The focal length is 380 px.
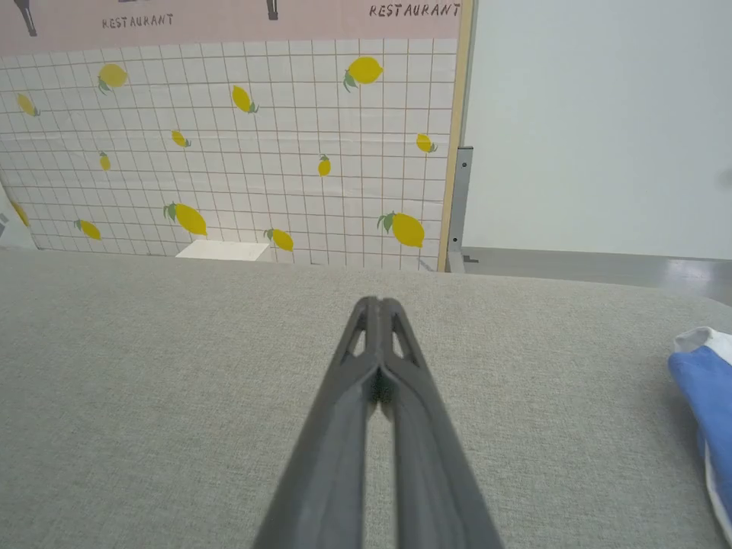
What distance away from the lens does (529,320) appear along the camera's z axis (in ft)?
1.163

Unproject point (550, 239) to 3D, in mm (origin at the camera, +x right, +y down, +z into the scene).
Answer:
(535, -102, 1088)

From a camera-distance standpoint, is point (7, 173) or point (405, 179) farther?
point (7, 173)

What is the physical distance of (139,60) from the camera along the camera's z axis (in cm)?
83.8

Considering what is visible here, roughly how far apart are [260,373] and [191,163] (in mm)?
831

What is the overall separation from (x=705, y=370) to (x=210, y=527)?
323 millimetres

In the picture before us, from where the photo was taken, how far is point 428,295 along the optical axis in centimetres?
39.6

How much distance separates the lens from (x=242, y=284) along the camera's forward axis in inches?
16.33

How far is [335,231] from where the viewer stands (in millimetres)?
983

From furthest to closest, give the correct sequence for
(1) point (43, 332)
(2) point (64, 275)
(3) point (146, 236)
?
(3) point (146, 236), (2) point (64, 275), (1) point (43, 332)

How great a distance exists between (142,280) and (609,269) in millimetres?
1192

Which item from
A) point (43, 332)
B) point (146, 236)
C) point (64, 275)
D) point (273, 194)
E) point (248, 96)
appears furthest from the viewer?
point (146, 236)

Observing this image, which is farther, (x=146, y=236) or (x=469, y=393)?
(x=146, y=236)

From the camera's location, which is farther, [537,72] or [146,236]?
[146,236]

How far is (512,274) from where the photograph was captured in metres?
1.157

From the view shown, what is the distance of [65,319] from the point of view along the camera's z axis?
1.190 ft

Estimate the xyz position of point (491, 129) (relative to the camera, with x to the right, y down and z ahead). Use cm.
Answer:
(32.5, -37.5, 96.6)

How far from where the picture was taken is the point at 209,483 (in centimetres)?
21.8

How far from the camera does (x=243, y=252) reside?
3.280 feet

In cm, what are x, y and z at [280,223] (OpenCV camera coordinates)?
(-22.7, -13.6, 99.7)

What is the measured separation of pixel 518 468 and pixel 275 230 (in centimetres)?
88.9

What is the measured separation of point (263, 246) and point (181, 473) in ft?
2.754

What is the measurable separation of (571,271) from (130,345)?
44.85 inches
